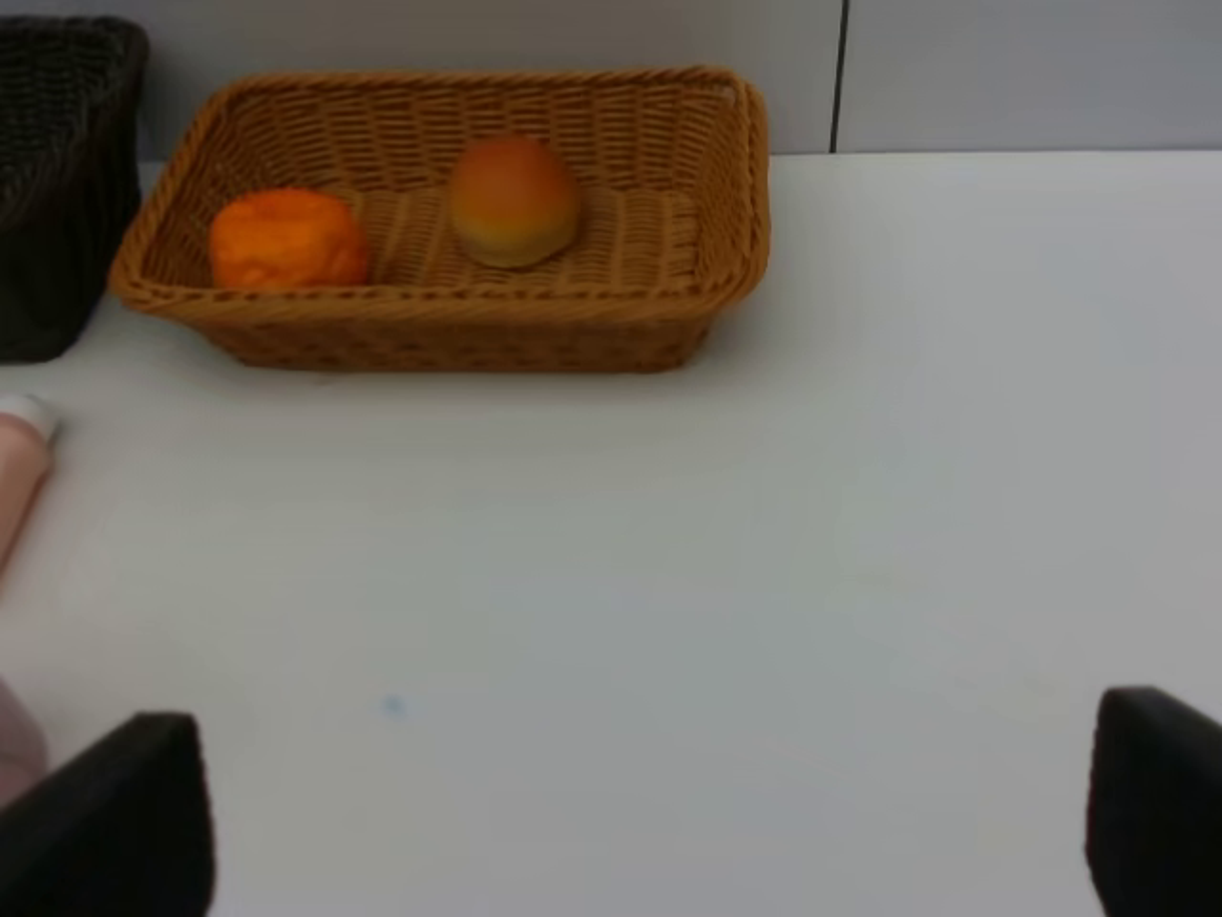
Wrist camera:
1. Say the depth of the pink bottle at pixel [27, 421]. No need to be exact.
51 centimeters
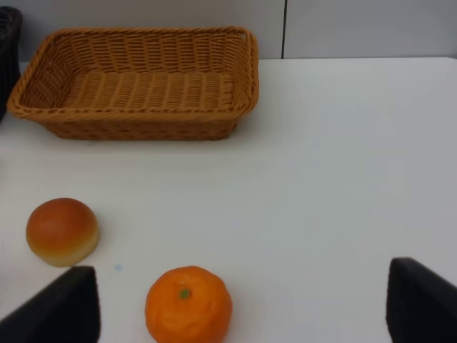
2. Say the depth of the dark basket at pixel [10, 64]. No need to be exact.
56 centimeters
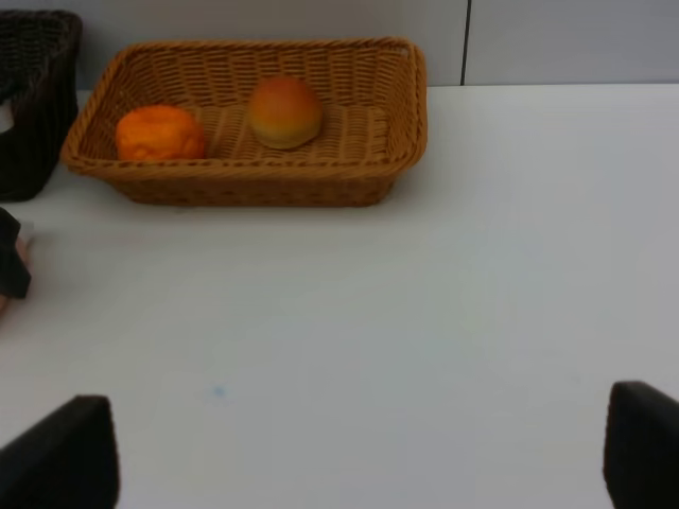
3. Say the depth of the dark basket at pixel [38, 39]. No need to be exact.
62 centimeters
